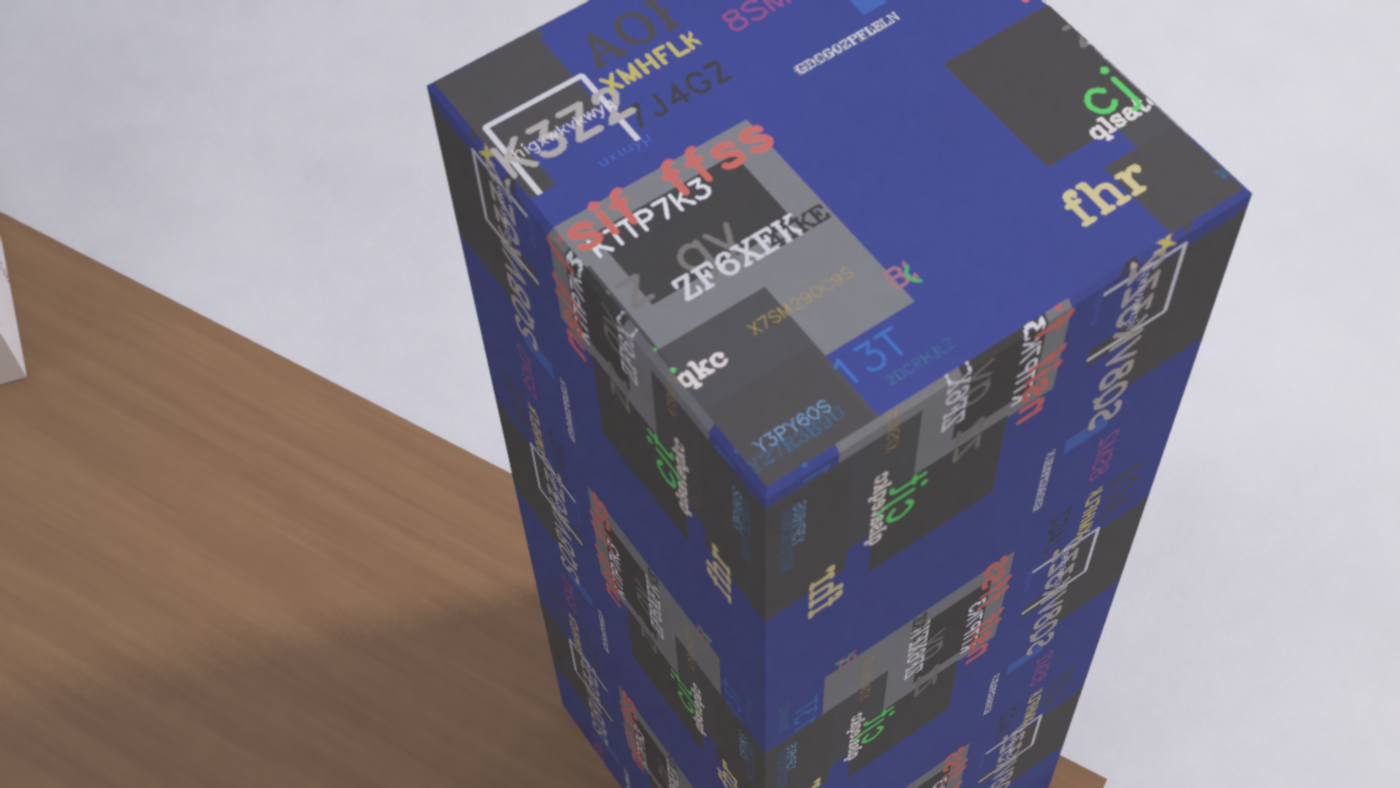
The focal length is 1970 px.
<question>So how far is the box seen at (829, 370) from pixel (1071, 512)?
a) 14.5 cm
b) 7.2 cm</question>
<answer>b)</answer>
<question>So how far is pixel (1056, 483) from pixel (691, 491)?
a) 4.0 cm
b) 5.7 cm</question>
<answer>b)</answer>
<question>So how far is pixel (635, 106) from pixel (963, 372)?
a) 5.4 cm
b) 9.1 cm
c) 15.6 cm</question>
<answer>a)</answer>
<question>So how far is pixel (871, 611) from pixel (1238, 382)?
a) 39.9 cm
b) 21.7 cm
c) 11.8 cm</question>
<answer>b)</answer>
<question>Distance from camera: which is greater, pixel (1056, 483) or the box seen at (829, 370)?
a) pixel (1056, 483)
b) the box seen at (829, 370)</question>
<answer>a)</answer>
